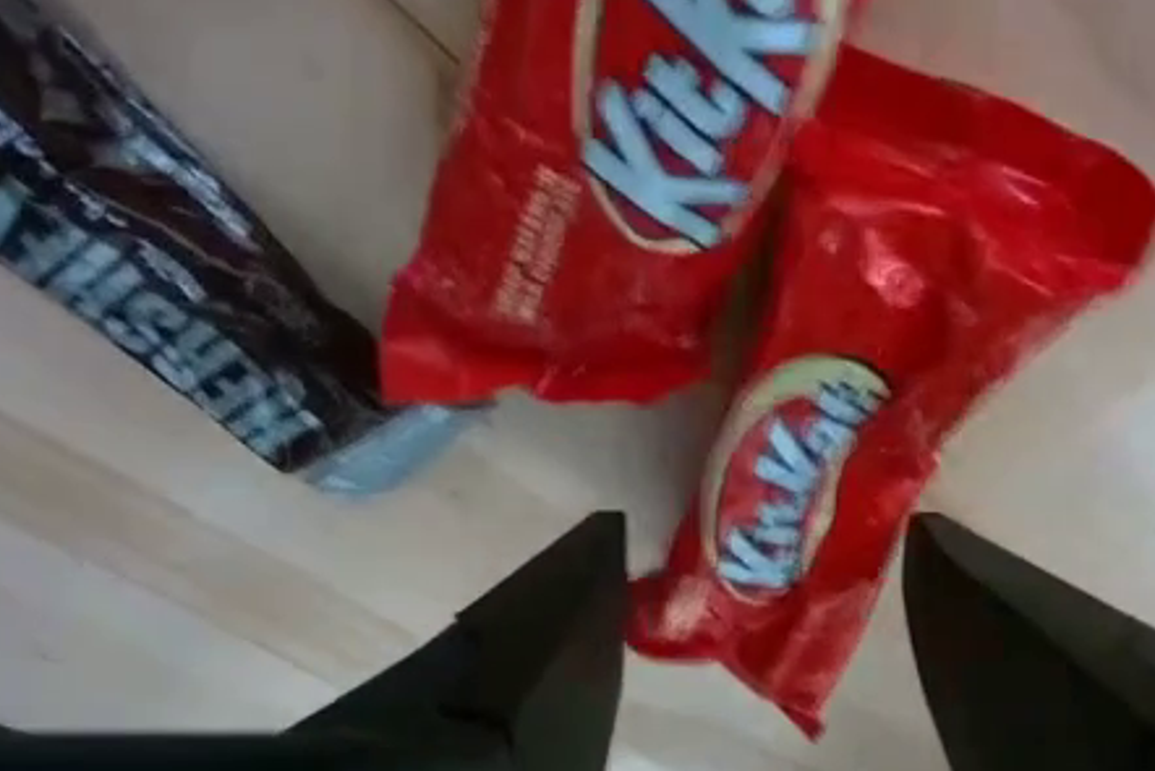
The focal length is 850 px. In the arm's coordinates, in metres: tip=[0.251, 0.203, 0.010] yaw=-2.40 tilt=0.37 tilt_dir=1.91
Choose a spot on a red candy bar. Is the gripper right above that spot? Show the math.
Red candy bar: pixel (968, 215)
Going straight down, the gripper lands at: (787, 561)
Gap right in the image ≈ 0.013 m
Gap up in the image ≈ 0.051 m
Image right, in the arm's axes = (cos(yaw), sin(yaw)) = (cos(-2.40), sin(-2.40)) = (-0.737, -0.675)
Image up, in the arm's axes = (-sin(yaw), cos(yaw)) = (0.675, -0.737)
Move = gap right × image right + gap up × image up = 0.013 × (-0.737, -0.675) + 0.051 × (0.675, -0.737) = (0.025, -0.046) m
Target = tip + move = (0.251, 0.203) + (0.025, -0.046) = (0.276, 0.157) m
Distance to move = √(0.025² + (-0.046)²) = 0.052 m
Lined up (within 0.02 m)? 0.052 ≥ 0.02, so no
